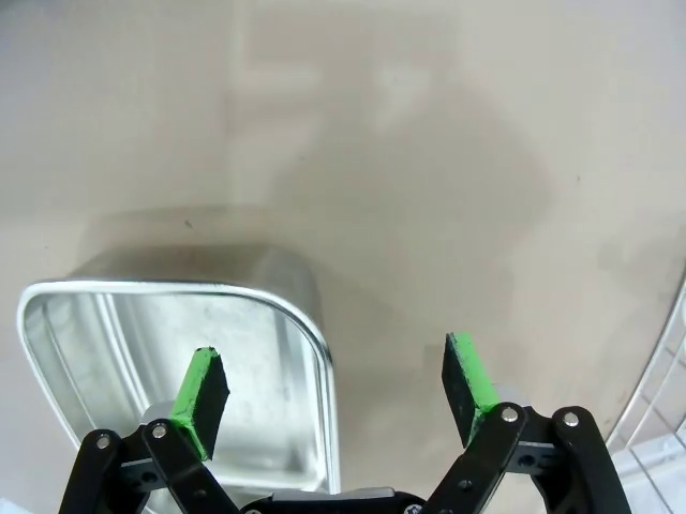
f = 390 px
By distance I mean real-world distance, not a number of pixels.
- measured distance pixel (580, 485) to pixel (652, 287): 146 mm
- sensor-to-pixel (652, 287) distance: 161 mm
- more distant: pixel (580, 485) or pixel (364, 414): pixel (364, 414)
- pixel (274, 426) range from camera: 188 mm
